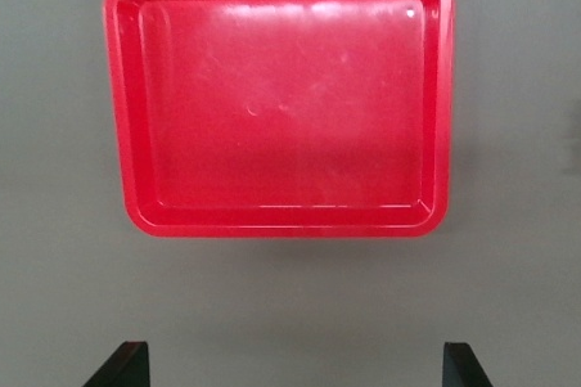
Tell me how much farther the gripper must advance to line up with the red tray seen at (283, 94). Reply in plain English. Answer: The red tray seen at (283, 94): 14.0 in.
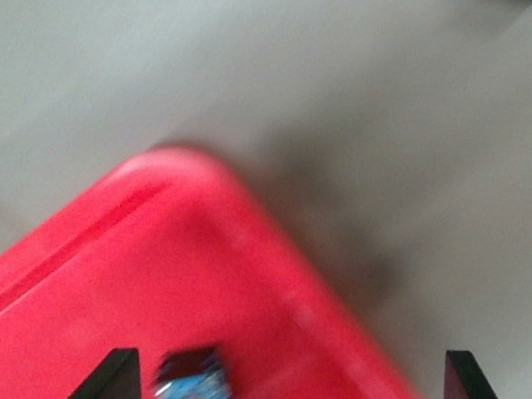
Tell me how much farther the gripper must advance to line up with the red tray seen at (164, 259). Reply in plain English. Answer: The red tray seen at (164, 259): 4.3 in.
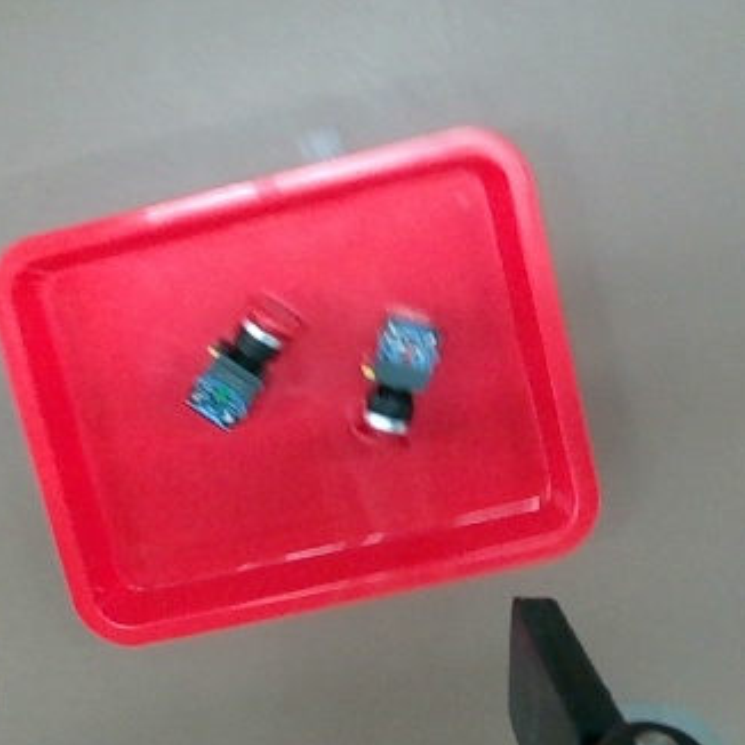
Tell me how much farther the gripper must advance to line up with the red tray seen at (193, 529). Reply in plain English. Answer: The red tray seen at (193, 529): 15.6 in.
